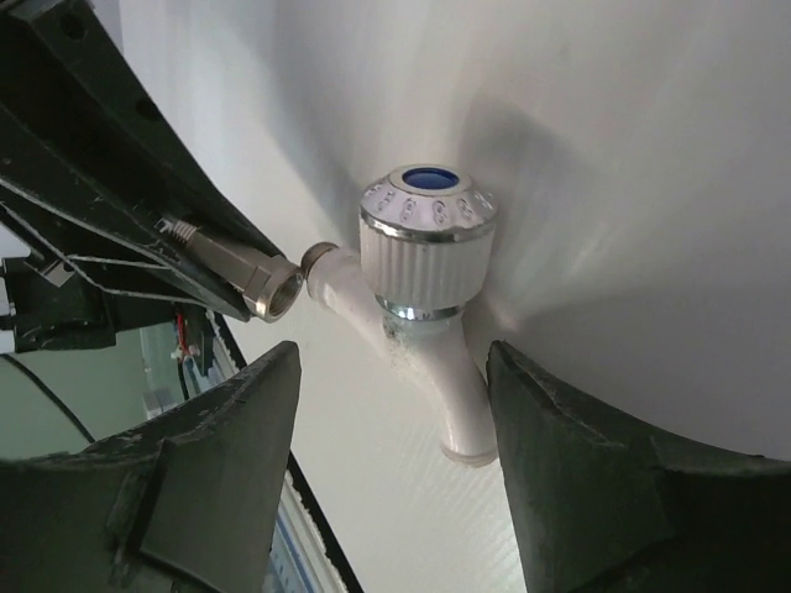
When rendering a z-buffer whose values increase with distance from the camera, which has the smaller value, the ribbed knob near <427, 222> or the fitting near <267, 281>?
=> the ribbed knob
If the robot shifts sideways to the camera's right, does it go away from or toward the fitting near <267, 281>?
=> away from
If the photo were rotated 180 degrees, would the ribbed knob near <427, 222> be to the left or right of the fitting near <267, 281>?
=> left
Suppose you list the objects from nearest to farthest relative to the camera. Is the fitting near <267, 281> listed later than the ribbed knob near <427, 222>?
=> yes
